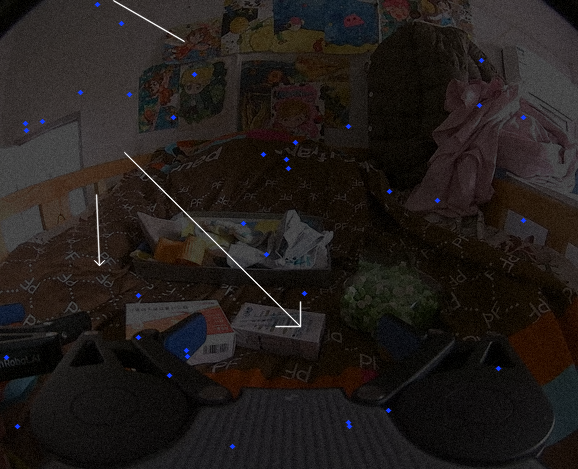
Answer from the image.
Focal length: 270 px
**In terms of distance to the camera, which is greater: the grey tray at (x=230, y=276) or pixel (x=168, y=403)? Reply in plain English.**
The grey tray at (x=230, y=276), by depth.

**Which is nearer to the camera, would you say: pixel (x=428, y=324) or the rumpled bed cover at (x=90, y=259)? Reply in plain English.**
Should be pixel (x=428, y=324).

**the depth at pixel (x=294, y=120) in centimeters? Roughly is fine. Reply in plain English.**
Close to 117 cm.

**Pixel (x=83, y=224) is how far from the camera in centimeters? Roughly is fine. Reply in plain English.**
Pixel (x=83, y=224) sits about 52 cm away.

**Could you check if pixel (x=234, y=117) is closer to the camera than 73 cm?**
No

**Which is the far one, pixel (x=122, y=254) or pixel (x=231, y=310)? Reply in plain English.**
Pixel (x=122, y=254) is the more distant one.

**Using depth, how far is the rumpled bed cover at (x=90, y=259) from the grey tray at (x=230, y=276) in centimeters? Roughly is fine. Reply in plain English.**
Straight line: 27 cm.

